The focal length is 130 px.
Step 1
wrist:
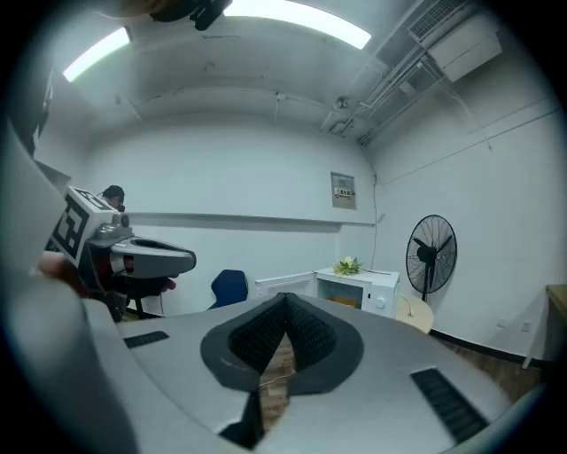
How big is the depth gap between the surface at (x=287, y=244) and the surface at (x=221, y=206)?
~0.30 m.

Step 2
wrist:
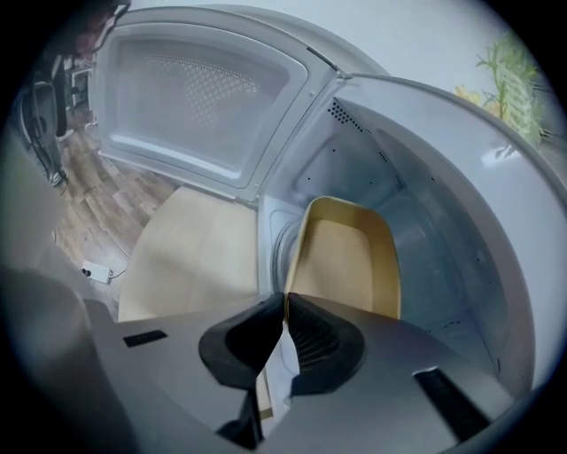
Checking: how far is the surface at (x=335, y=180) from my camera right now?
~0.23 m.

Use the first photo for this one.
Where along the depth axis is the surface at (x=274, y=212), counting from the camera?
~1.62 m.

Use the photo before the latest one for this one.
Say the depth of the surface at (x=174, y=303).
~1.27 m.

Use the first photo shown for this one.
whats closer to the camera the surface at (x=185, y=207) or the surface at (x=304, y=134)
The surface at (x=185, y=207).

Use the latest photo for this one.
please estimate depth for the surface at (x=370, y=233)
~0.17 m.

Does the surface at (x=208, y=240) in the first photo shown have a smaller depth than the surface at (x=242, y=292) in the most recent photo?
No.

